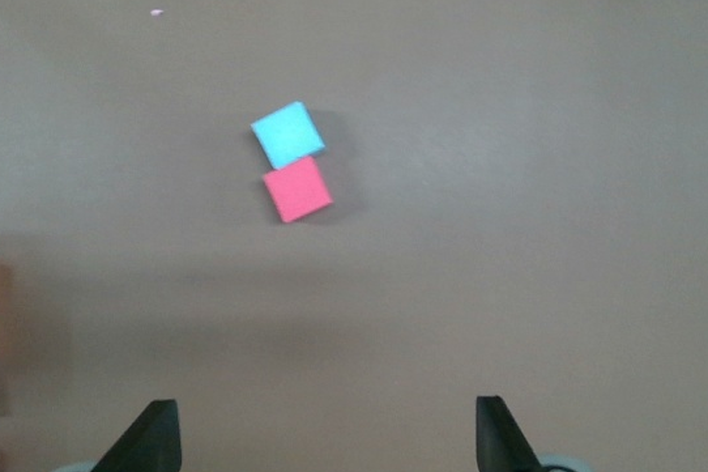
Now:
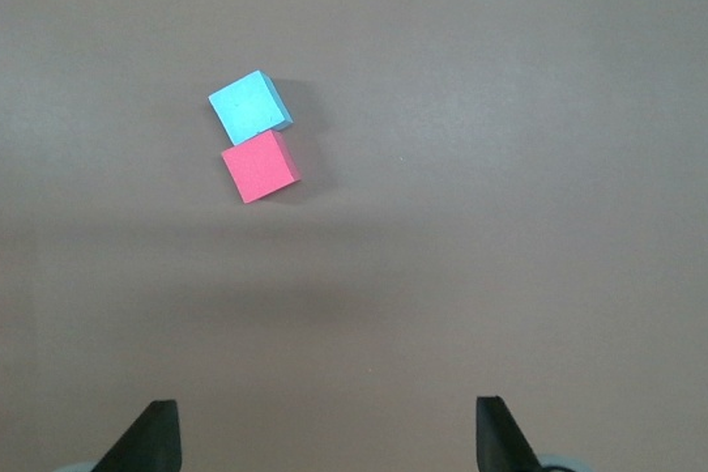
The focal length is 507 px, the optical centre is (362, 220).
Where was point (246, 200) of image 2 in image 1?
[285, 220]
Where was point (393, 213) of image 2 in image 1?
[418, 233]
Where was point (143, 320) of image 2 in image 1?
[178, 338]
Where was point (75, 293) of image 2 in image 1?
[112, 312]
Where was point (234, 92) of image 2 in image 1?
[276, 120]
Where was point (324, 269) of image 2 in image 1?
[353, 286]
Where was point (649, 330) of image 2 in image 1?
[653, 339]
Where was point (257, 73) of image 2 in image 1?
[297, 104]
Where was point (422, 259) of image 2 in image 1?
[445, 275]
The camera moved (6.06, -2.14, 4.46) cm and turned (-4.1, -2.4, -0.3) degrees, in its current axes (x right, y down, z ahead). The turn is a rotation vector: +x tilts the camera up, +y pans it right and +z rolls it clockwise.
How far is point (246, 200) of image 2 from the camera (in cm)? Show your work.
Match in image 1: (285, 220)
Lens distortion: small
With the camera's turn undone = (285, 220) rotated by (4.1, 2.4, 0.3) degrees = (307, 183)
Disparity in x = 307 − 246 = 61 px
Pixels from centre = 307 − 362 = -55 px
Depth = (focal length × move right − pixels from centre × move ahead) ÷ disparity = (507 × 6.06 − (-55) × 4.46) ÷ 61 = (3072.42 − (-245.3)) ÷ 61 = 3317.72 ÷ 61 = 54.4 cm
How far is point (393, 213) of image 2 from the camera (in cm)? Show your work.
Match in image 1: (418, 233)
Lens distortion: small
With the camera's turn undone = (418, 233) rotated by (4.1, 2.4, 0.3) degrees = (440, 197)
Disparity in x = 440 − 393 = 47 px
Pixels from centre = 440 − 362 = 78 px
Depth = (focal length × move right − pixels from centre × move ahead) ÷ disparity = (507 × 6.06 − 78 × 4.46) ÷ 47 = (3072.42 − 347.88) ÷ 47 = 2724.54 ÷ 47 = 58.0 cm
